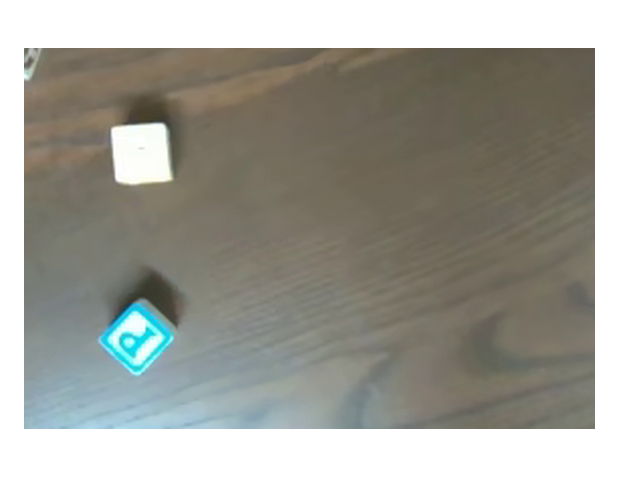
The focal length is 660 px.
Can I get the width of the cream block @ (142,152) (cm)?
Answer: 3.3
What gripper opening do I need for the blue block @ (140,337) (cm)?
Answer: 3.4
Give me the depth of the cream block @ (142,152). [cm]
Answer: 37.1
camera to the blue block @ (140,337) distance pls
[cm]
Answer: 36.7
